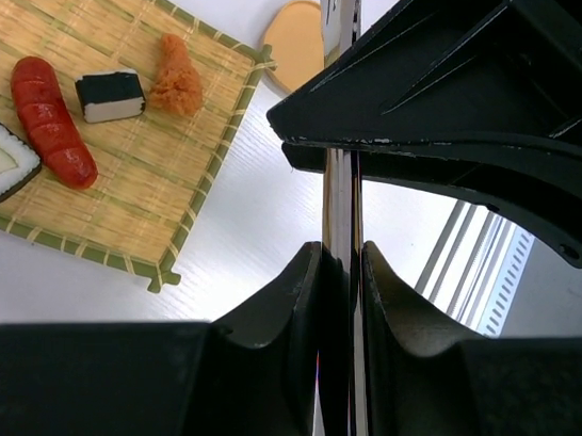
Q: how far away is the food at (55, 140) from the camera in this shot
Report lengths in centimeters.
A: 26.9
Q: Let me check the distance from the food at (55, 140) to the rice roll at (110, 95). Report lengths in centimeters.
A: 4.5
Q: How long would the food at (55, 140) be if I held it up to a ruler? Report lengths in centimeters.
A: 9.1
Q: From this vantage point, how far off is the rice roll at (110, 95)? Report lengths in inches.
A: 10.9
